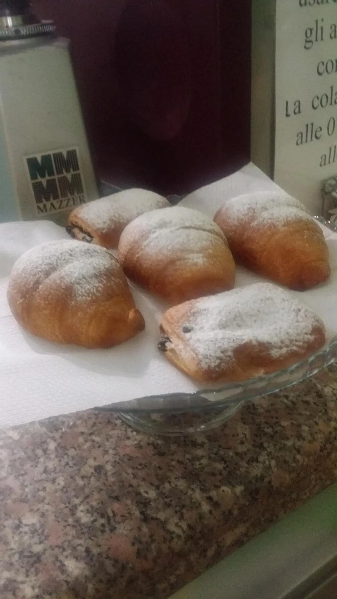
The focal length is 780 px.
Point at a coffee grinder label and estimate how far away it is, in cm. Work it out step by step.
Pixel: (56, 180)
Endpoints: (56, 150), (56, 211)
Apparent size = 211 - 150 = 61 px
Actual size ≈ 6.0 cm
Distance = focal length · actual size / apparent size = 780 · 6.0 / 61 = 76.7 cm
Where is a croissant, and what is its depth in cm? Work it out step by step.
Pixel: (239, 334)
Endpoints: (159, 342), (323, 324)
Apparent size = √((323 - 159)² + (342 - 324)²) = 165 px
Actual size ≈ 11.8 cm
Distance = focal length · actual size / apparent size = 780 · 11.8 / 165 = 55.8 cm
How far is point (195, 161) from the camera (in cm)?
78.9
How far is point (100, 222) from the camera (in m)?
0.705
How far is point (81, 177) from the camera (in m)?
0.782
